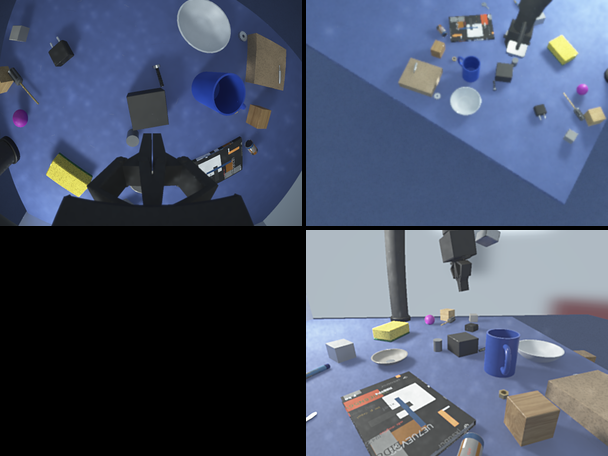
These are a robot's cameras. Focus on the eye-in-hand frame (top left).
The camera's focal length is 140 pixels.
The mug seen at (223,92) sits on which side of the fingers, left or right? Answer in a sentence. To reach the mug seen at (223,92), the hand has to go right.
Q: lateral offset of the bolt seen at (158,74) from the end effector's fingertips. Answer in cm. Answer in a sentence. The lateral move that lines the hand up with the bolt seen at (158,74) is 1.3 centimetres to the right.
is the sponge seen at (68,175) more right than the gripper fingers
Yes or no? no
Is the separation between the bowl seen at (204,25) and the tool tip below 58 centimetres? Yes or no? yes
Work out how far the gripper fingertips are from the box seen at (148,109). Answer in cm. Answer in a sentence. Measured at the fingertips, my distance to the box seen at (148,109) is 11.9 centimetres.
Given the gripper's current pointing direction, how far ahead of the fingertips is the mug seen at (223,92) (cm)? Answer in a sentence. Ignoring sideways offset, the mug seen at (223,92) is ahead of the fingertips along the gripper's pointing direction by 15.7 centimetres.
